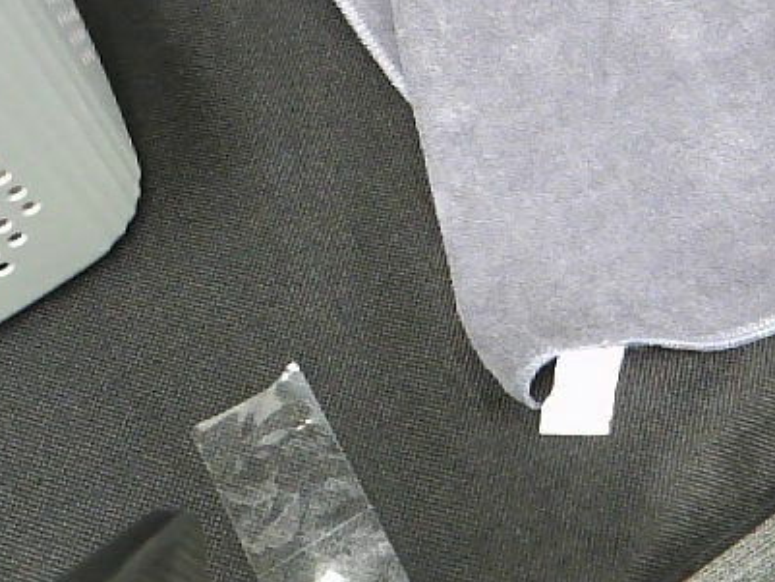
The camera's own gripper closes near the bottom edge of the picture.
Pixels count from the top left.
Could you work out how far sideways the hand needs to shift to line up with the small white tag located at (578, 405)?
Right by 3.2 centimetres.

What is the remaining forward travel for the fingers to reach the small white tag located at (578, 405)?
21.4 centimetres.

